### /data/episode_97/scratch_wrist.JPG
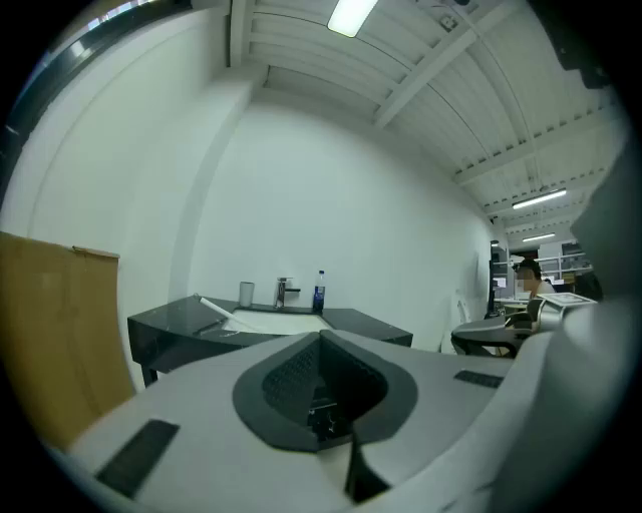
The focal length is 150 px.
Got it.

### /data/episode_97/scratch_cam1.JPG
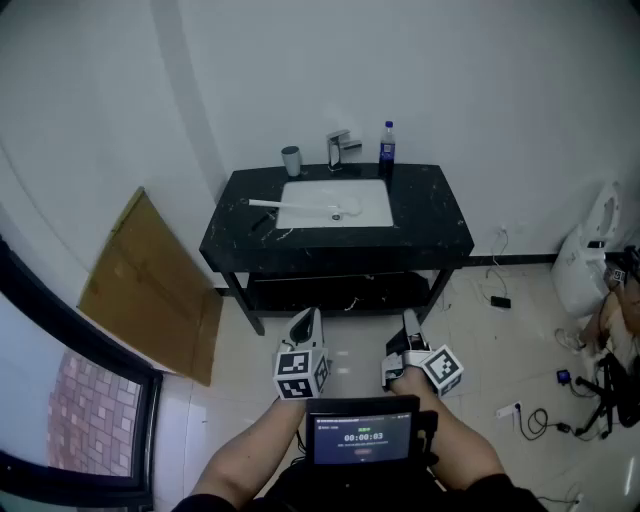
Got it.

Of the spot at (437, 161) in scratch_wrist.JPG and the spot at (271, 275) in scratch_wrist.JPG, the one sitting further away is the spot at (437, 161) in scratch_wrist.JPG.
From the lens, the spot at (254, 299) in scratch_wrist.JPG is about 0.96 metres away.
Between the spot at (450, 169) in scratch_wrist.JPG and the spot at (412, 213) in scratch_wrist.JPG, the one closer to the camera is the spot at (412, 213) in scratch_wrist.JPG.
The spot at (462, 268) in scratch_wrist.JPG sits 1.94 metres from the camera.
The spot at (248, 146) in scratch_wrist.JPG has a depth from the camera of 1.00 metres.
